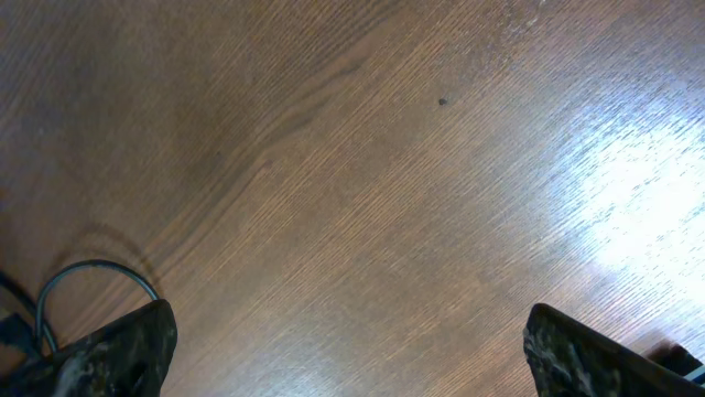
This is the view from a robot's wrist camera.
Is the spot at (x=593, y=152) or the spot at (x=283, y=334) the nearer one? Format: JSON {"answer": "spot at (x=593, y=152)"}
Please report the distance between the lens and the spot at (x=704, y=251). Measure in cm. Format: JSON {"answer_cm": 25.5}
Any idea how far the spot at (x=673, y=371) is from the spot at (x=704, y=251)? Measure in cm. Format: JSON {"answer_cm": 9.8}
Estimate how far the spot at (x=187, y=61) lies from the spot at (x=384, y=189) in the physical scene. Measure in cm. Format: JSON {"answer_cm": 17.4}
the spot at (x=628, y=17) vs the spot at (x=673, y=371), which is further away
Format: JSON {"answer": "spot at (x=673, y=371)"}
